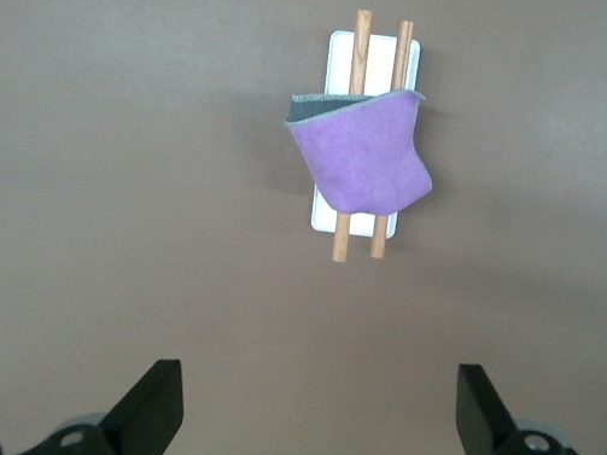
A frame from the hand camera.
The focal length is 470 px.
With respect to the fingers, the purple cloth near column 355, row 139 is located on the right.
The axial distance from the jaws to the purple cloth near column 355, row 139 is 0.285 m.
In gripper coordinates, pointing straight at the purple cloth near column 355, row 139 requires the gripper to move up.
